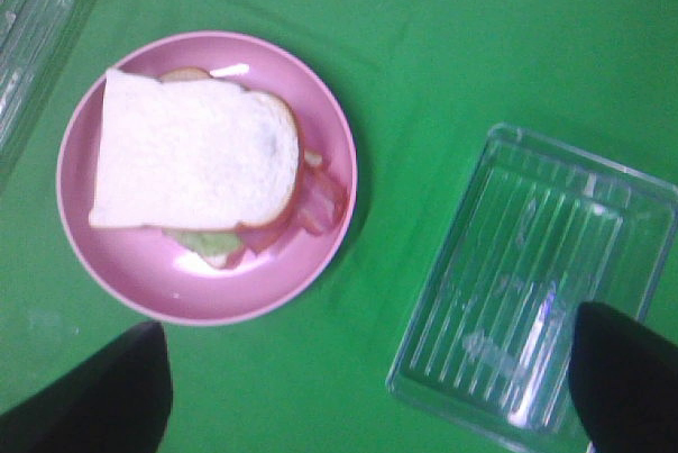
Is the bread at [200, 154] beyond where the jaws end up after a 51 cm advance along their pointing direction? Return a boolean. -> False
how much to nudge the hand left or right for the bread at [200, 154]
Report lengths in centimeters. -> Just about 9.5 cm to the left.
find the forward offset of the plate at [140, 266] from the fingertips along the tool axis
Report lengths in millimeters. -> 257 mm forward.
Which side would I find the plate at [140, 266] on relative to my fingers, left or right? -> Left, that's it.
